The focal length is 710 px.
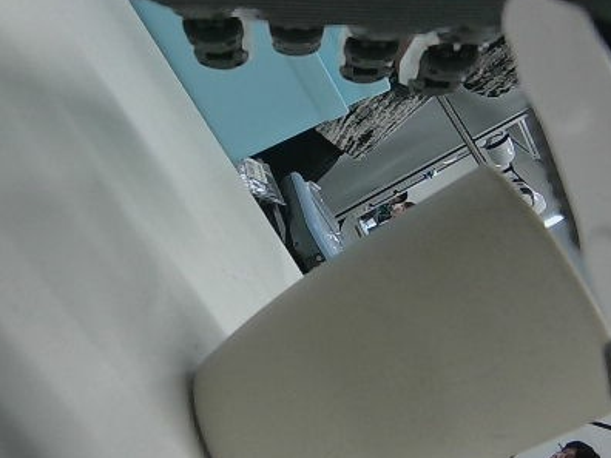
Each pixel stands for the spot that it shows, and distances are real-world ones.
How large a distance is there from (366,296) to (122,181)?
107 millimetres

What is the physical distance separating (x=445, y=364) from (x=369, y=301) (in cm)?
2.4

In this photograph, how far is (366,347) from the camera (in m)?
0.181

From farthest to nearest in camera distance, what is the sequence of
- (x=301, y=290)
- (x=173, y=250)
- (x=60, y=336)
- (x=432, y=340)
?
(x=173, y=250) > (x=301, y=290) > (x=432, y=340) > (x=60, y=336)

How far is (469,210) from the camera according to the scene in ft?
0.609

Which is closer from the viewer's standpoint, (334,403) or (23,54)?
(334,403)

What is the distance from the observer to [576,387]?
0.174m

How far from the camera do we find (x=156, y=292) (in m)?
0.225

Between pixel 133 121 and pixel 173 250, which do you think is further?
pixel 133 121

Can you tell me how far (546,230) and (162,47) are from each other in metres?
0.343

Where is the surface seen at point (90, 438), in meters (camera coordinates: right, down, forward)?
(-0.044, 0.043, 0.147)

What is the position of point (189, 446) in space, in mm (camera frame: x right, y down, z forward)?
(-31, 57, 190)

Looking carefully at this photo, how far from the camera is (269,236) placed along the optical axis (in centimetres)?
47.9

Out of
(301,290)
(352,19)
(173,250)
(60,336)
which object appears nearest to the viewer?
(352,19)

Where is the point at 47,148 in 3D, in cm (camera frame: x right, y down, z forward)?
(-7.4, -2.3, 20.2)

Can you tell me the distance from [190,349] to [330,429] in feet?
0.206

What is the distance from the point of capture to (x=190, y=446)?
0.628 ft

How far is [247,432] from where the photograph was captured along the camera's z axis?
0.192 m

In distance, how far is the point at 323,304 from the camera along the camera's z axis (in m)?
0.192

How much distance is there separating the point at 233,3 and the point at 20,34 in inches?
6.51

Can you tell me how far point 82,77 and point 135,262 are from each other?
89 millimetres

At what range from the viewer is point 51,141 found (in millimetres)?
207

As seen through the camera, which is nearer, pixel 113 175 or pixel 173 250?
pixel 113 175
